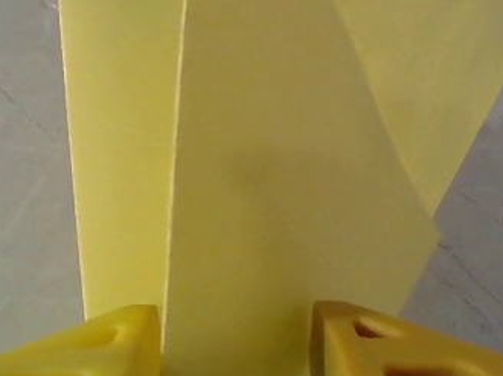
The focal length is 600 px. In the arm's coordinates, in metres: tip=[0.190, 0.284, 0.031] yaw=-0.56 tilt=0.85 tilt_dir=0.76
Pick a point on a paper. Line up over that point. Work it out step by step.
Paper: at (294, 79)
Going straight down, the gripper lands at: (235, 337)
Gap right in the picture ≈ 0.005 m
Gap up in the picture ≈ 0.037 m
Picture right, in the arm's axes = (cos(yaw), sin(yaw)) = (cos(-0.56), sin(-0.56)) = (0.847, -0.531)
Picture up, in the arm's axes = (-sin(yaw), cos(yaw)) = (0.531, 0.847)
Move = gap right × picture right + gap up × picture up = 0.005 × (0.847, -0.531) + 0.037 × (0.531, 0.847) = (0.024, 0.029) m
Goal = tip + move = (0.190, 0.284) + (0.024, 0.029) = (0.214, 0.313) m
Distance to move = √(0.024² + 0.029²) = 0.038 m
Lined up already (within 0.02 m)? 0.038 ≥ 0.02, so no
